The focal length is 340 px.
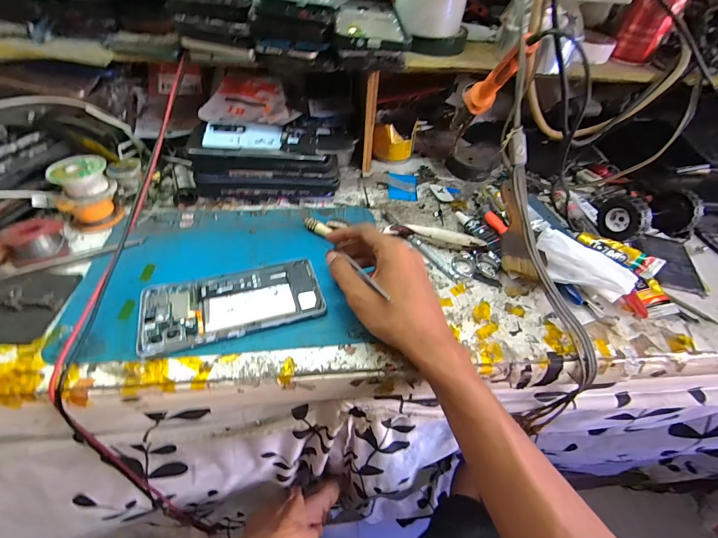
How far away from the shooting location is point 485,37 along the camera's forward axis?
481 mm

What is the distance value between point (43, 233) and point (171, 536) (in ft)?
2.006

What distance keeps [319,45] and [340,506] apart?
85.0cm

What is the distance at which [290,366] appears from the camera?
282 mm

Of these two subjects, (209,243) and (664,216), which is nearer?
(209,243)

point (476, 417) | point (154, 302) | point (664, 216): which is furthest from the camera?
point (664, 216)

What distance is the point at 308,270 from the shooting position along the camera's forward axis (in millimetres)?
347

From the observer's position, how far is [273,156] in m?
0.391

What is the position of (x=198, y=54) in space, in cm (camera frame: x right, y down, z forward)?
(-17.1, -22.8, 36.3)

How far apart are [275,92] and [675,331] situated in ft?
1.797

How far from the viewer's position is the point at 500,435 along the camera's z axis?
0.780 feet

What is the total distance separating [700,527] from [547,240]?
1215 mm

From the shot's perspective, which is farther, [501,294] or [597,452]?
[597,452]

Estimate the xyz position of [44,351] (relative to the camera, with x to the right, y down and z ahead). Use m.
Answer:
(-0.252, 0.067, 0.274)

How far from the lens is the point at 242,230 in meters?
0.395

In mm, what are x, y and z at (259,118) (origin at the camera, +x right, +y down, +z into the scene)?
(-134, -203, 459)

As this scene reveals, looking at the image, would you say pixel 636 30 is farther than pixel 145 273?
Yes

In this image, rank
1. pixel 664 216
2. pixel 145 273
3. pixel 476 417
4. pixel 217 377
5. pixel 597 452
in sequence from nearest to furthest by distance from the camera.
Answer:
1. pixel 476 417
2. pixel 217 377
3. pixel 145 273
4. pixel 664 216
5. pixel 597 452

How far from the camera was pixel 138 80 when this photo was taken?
51.0 cm

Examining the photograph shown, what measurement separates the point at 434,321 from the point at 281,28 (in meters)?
0.313

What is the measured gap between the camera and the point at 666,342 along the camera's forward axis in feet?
1.066

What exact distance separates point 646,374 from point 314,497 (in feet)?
1.491

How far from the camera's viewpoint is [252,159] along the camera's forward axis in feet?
1.276
